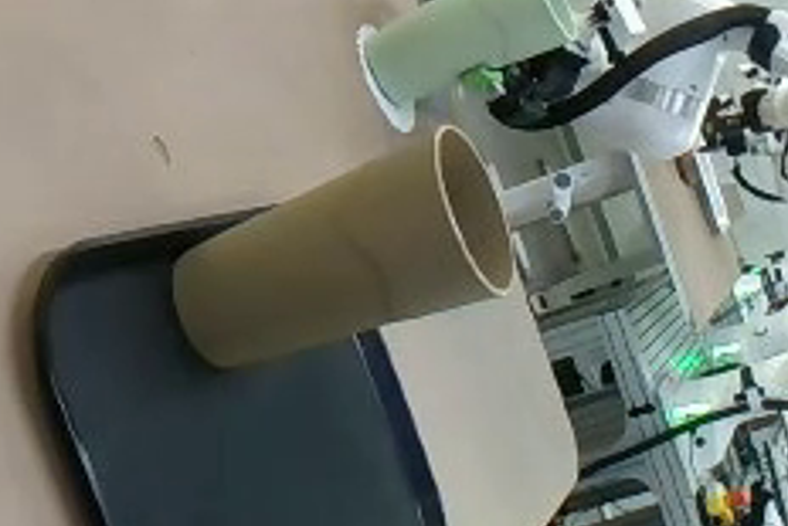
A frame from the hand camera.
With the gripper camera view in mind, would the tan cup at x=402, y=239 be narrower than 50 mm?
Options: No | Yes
No
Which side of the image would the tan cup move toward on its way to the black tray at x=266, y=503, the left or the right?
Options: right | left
left
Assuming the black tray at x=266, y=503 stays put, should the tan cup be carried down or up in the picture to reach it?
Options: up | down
down
